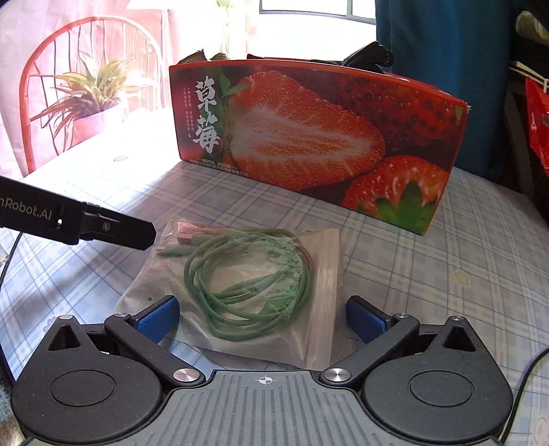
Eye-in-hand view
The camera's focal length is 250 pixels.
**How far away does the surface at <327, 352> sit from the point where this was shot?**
The camera is 125 millimeters from the surface at <327, 352>.

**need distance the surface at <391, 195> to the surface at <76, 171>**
About 434 millimeters.

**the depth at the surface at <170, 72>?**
Around 237 millimeters.

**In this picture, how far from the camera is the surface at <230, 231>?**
The camera is 198 millimeters from the surface at <230, 231>.

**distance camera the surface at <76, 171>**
Maybe 322 millimeters.

